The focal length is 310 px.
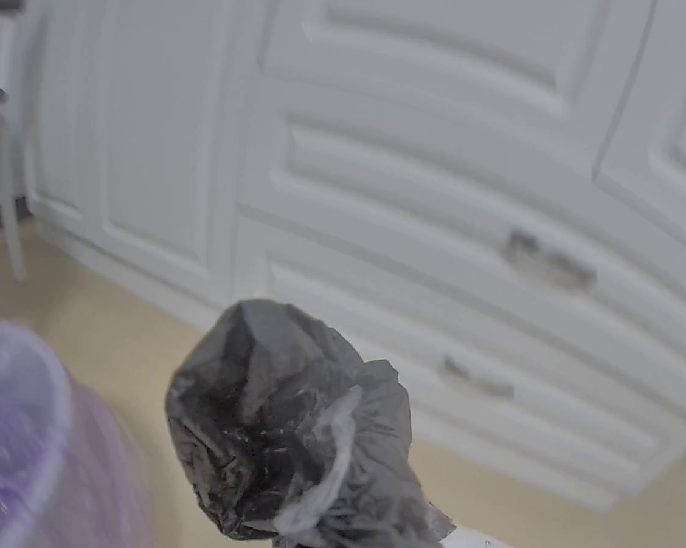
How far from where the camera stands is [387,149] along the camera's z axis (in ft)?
1.136

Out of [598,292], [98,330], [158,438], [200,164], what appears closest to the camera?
[598,292]

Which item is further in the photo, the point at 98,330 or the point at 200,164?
the point at 98,330

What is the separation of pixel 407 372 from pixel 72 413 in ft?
1.306

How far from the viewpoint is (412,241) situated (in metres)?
0.370

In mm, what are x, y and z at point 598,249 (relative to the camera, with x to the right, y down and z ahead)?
(277, -40, 291)

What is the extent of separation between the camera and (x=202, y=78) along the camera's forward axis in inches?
15.60

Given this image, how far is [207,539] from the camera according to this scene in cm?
26.0

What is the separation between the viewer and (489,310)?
0.360m

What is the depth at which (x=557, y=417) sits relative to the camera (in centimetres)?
36.5

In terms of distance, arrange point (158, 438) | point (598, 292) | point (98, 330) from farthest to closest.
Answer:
point (98, 330) → point (158, 438) → point (598, 292)

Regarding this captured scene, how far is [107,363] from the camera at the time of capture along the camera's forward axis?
44.8 cm

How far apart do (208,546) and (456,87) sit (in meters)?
0.568

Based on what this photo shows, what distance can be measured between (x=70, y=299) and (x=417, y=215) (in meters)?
0.716

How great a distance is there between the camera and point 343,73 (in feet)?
1.106

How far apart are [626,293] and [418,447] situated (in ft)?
1.242

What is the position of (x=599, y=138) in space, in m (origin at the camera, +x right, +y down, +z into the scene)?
(0.260, -0.154, 0.266)

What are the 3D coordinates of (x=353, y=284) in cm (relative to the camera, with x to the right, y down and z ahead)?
(1.4, 1.4, 42.1)

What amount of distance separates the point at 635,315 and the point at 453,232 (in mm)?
245

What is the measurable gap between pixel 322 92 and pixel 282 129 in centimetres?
6.7

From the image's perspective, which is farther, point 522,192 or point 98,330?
point 98,330

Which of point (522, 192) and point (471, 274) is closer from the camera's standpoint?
point (522, 192)

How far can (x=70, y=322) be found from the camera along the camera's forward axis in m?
0.502
